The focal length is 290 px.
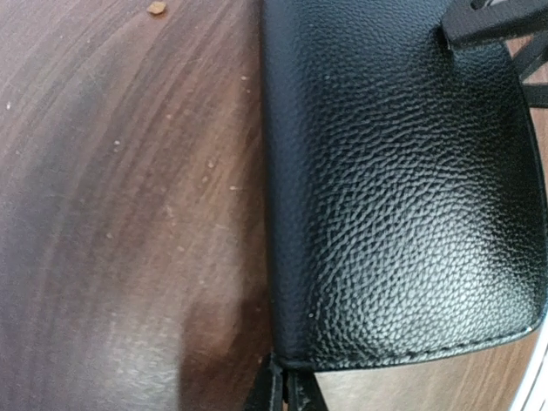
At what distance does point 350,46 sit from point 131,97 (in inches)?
3.40

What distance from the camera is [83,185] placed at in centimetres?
9.7

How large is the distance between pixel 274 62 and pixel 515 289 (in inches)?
4.52

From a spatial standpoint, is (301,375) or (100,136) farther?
(100,136)

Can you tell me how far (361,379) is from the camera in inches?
3.91

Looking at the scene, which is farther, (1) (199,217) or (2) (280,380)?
(1) (199,217)

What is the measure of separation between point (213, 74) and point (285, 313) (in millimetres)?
94

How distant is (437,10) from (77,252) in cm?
17.4

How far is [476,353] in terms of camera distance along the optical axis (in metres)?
0.11

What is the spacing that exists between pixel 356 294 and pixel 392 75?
0.07m

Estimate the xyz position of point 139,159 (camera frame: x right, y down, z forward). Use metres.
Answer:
(-0.050, -0.017, 0.102)

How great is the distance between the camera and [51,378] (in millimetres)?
82

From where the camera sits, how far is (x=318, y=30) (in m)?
0.09

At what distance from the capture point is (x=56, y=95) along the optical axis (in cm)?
10.1

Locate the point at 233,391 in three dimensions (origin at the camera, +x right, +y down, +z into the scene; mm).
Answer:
(-16, 68, 93)

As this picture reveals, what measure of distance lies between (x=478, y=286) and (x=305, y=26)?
0.11 metres

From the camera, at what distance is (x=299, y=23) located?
3.56 inches

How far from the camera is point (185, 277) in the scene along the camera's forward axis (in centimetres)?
9.8

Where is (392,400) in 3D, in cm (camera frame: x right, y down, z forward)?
(5.0, 8.4, 9.9)

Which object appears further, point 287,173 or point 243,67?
point 243,67

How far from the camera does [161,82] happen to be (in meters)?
0.11
